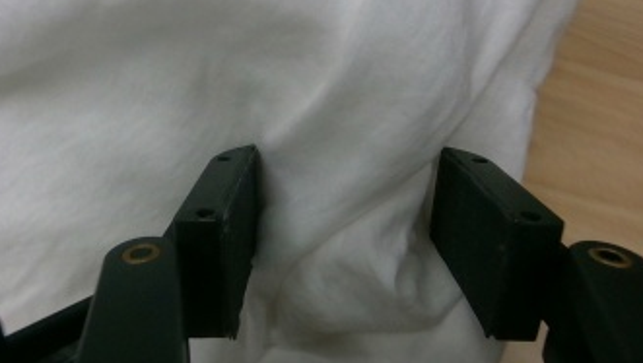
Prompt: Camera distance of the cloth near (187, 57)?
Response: Depth: 125 millimetres.

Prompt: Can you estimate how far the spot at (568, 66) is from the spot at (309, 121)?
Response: About 127 millimetres apart.

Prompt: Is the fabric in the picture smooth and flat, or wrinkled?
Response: Wrinkled

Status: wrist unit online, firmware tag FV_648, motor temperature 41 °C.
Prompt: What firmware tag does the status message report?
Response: The firmware tag is FV_648.

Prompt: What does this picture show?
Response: Two black gripper fingers are positioned over a rumpled white cloth lying on a light wood-coloured surface.

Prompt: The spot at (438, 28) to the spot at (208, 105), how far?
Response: 69 millimetres or so.

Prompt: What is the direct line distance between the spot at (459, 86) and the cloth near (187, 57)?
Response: Somewhere around 78 millimetres.

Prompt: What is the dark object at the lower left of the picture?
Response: It is one of the gripper's black fingers.

